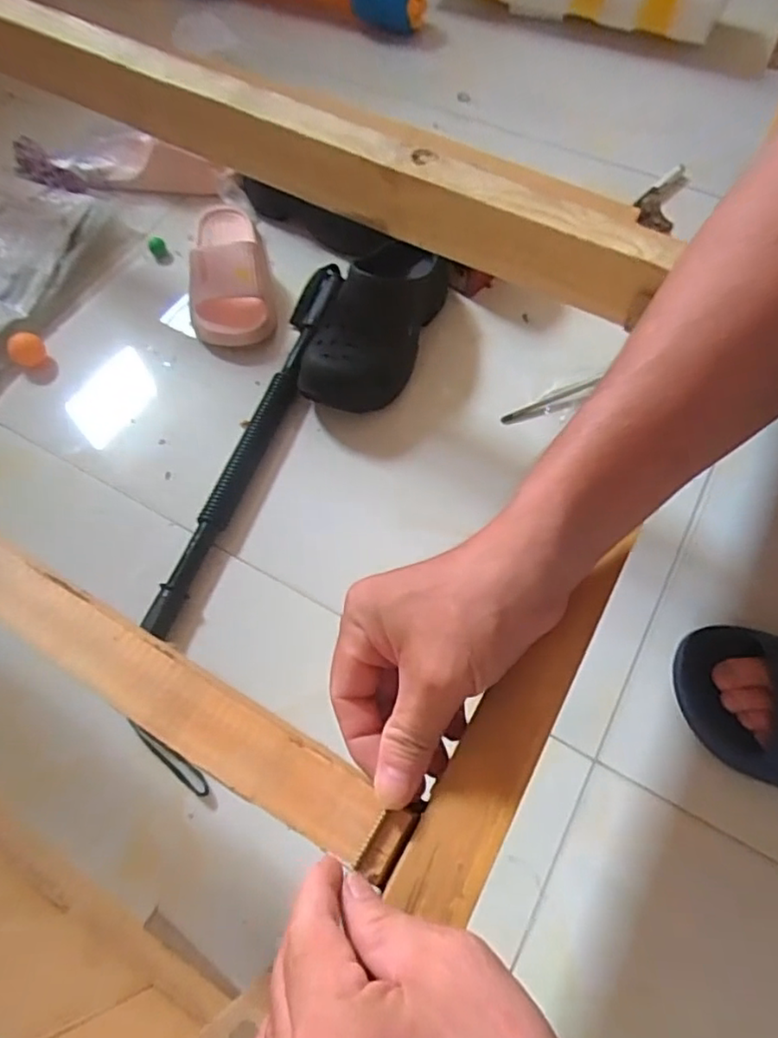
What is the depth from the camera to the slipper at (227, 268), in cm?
78.5
